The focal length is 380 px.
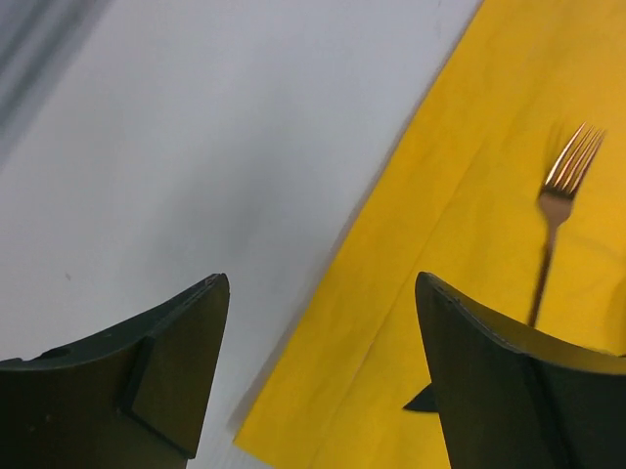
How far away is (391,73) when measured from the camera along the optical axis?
0.749 ft

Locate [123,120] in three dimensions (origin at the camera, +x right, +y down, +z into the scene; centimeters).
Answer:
(-10.4, -6.1, 20.2)

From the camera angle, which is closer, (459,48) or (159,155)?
(159,155)

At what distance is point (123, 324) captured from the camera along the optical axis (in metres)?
0.095

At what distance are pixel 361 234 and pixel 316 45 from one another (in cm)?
11.6

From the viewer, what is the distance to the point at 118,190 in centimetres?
19.7

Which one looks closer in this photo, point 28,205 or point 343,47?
point 28,205

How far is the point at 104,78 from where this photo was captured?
204mm

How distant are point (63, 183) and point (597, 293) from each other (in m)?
0.306

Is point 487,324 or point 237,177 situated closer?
point 487,324

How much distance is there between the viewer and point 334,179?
21.4 centimetres

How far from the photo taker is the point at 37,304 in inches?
7.24

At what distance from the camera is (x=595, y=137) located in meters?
0.242

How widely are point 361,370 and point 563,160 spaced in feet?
0.590

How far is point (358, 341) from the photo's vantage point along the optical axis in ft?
0.663

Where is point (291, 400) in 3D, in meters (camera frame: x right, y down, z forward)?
(-0.013, 0.084, 0.193)

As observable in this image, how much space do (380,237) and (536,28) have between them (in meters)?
0.178

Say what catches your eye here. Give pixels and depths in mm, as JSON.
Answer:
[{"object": "fork", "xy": [553, 210], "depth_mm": 230}]
